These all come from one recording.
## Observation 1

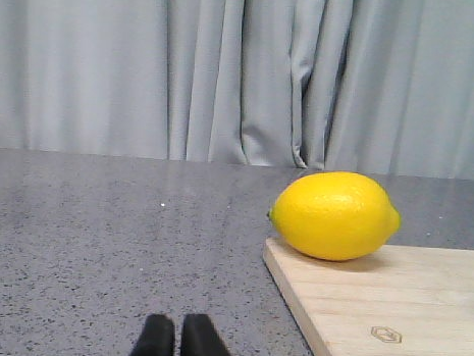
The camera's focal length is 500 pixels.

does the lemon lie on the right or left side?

Right.

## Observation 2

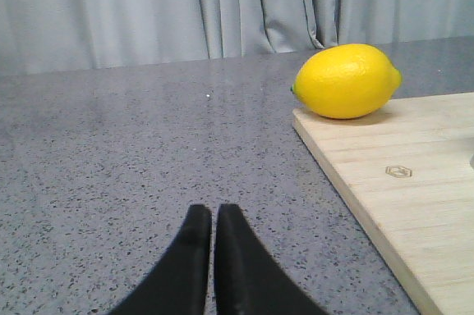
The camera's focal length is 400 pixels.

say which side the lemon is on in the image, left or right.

Right.

